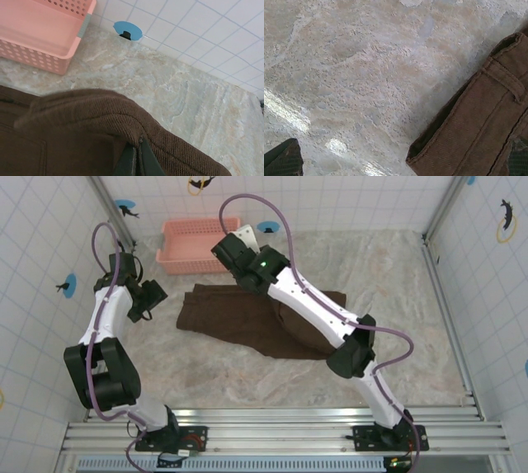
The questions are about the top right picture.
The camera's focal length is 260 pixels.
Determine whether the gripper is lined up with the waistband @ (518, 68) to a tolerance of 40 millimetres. no
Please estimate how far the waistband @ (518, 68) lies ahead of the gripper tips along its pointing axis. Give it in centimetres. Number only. 11.9
